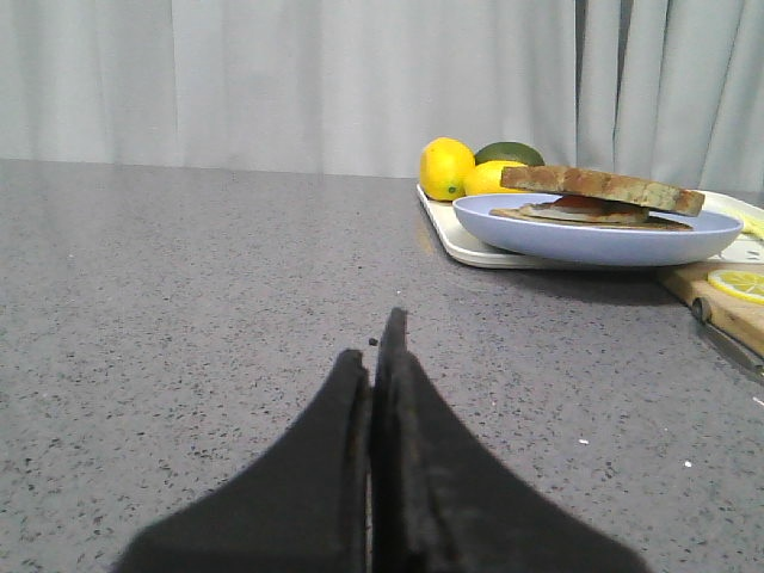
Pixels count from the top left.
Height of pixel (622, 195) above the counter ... 6.8cm.
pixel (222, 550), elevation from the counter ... 12.0cm.
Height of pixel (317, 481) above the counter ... 11.5cm.
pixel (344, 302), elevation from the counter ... 0.0cm.
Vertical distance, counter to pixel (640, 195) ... 6.8cm.
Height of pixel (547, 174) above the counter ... 7.9cm.
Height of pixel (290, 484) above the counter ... 11.5cm.
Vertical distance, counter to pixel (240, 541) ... 11.9cm.
